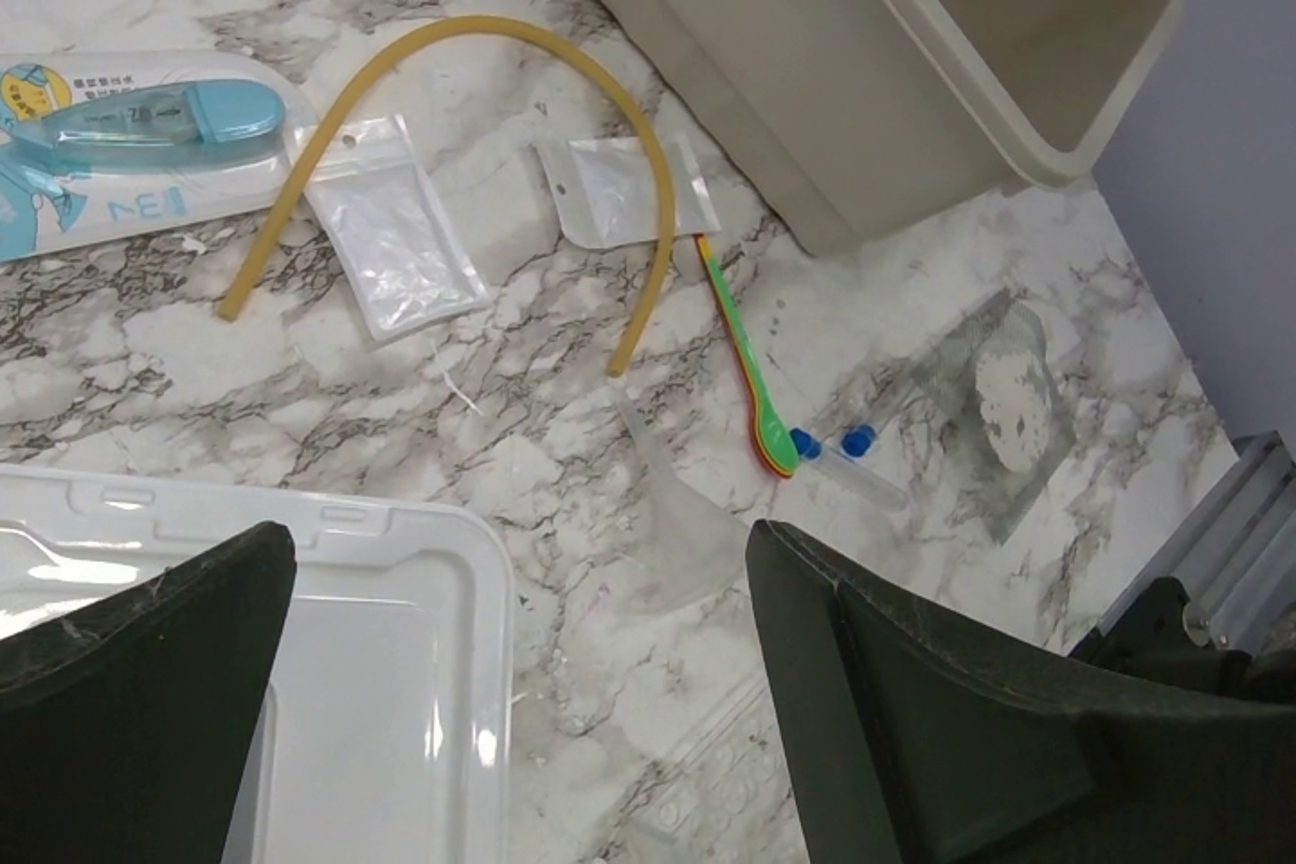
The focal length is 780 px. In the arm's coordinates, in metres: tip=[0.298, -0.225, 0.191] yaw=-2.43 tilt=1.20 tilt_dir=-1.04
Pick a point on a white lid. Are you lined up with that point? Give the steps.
White lid: at (0, 544)
Going straight down, the gripper lands at: (358, 606)
Gap right in the image ≈ -0.115 m
Gap up in the image ≈ 0.016 m
Image right, in the arm's axes = (cos(yaw), sin(yaw)) = (cos(-2.43), sin(-2.43)) = (-0.757, -0.653)
Image up, in the arm's axes = (-sin(yaw), cos(yaw)) = (0.653, -0.757)
Move = gap right × image right + gap up × image up = -0.115 × (-0.757, -0.653) + 0.016 × (0.653, -0.757) = (0.098, 0.063) m
Target = tip + move = (0.298, -0.225) + (0.098, 0.063) = (0.396, -0.162) m
Distance to move = √(0.098² + 0.063²) = 0.117 m
Lined up (within 0.02 m)? 0.117 ≥ 0.02, so no
